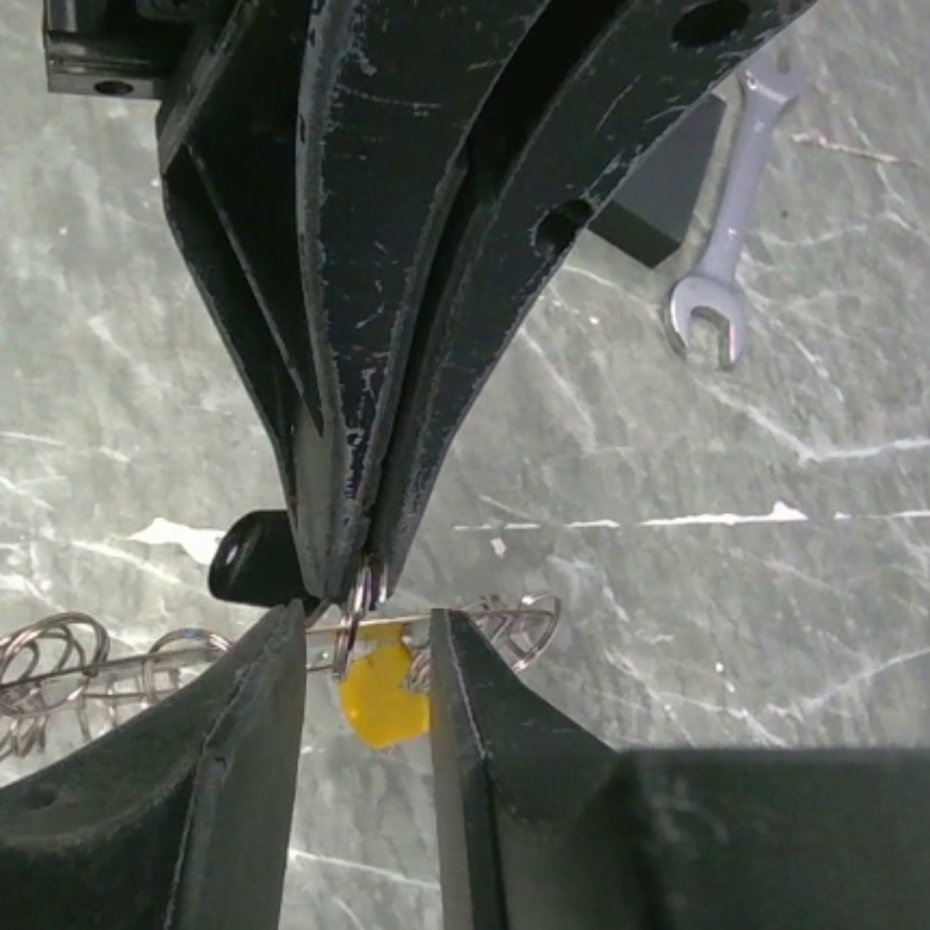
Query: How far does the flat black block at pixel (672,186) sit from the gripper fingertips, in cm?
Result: 38.3 cm
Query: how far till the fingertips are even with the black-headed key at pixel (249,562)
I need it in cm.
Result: 4.1 cm
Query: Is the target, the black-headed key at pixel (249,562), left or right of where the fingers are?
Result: left
